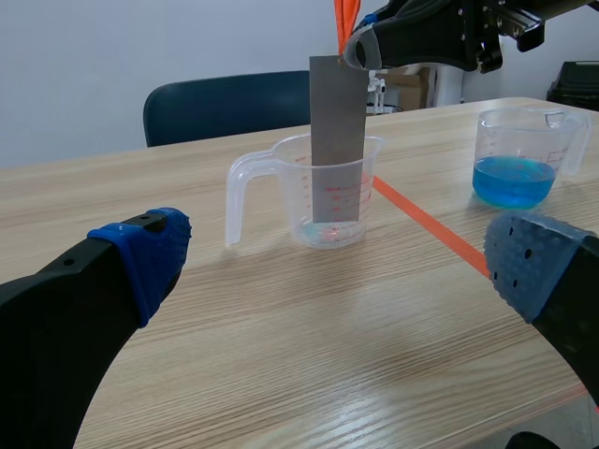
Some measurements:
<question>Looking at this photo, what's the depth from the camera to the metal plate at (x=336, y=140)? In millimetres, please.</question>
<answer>approximately 297 mm</answer>
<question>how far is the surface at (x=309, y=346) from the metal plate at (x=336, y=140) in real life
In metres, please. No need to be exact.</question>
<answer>approximately 0.16 m</answer>
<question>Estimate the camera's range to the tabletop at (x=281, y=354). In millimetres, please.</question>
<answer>approximately 238 mm</answer>
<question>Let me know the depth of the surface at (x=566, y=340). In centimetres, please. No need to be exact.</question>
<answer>approximately 8 cm</answer>
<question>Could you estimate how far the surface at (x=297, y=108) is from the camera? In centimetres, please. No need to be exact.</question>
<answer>approximately 84 cm</answer>
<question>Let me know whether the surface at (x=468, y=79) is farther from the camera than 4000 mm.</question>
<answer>no</answer>
